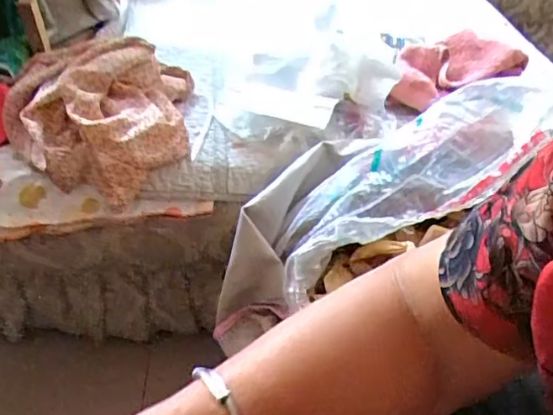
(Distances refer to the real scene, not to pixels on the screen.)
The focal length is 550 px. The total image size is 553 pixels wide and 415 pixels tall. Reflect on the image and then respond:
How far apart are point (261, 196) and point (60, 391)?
67.8 centimetres

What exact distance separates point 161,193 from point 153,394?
21.05 inches

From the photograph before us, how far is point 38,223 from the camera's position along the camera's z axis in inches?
26.55

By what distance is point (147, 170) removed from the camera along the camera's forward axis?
66.6 centimetres

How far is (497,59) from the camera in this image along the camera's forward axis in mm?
795

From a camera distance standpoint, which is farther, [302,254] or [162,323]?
[162,323]

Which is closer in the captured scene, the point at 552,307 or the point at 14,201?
the point at 552,307

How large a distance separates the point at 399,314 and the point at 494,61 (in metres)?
0.597

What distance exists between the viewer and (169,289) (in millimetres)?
897

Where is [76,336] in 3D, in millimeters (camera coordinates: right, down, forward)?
(-348, 226, 973)

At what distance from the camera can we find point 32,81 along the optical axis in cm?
74.0

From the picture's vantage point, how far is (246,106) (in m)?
0.745

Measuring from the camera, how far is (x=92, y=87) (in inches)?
28.99

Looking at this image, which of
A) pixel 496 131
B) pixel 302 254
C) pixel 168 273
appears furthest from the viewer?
pixel 168 273

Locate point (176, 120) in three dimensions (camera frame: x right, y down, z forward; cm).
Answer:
(-12.3, -10.7, 69.7)

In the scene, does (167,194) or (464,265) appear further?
(167,194)

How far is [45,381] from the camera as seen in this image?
1030mm

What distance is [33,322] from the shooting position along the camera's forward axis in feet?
3.114

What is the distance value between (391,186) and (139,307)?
54.0 centimetres

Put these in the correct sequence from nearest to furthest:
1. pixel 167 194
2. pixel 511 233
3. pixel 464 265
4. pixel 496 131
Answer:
pixel 511 233 < pixel 464 265 < pixel 496 131 < pixel 167 194

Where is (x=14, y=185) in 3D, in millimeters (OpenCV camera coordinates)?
(-317, -26, 689)

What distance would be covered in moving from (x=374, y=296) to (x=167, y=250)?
0.470m

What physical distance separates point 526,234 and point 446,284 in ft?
0.215
